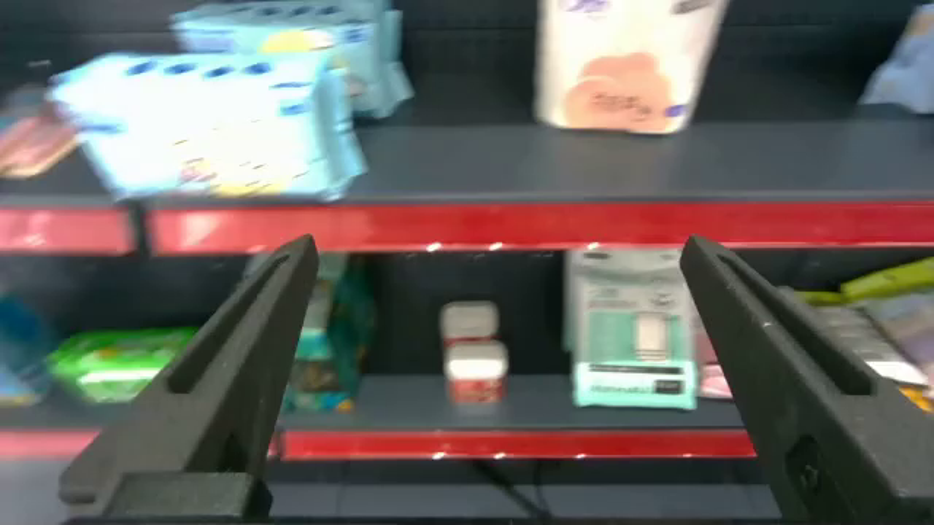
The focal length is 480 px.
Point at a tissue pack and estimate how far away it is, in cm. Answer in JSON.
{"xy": [222, 124], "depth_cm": 37.2}
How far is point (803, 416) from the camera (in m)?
0.08
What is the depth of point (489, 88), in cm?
57.7
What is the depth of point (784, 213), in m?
0.40
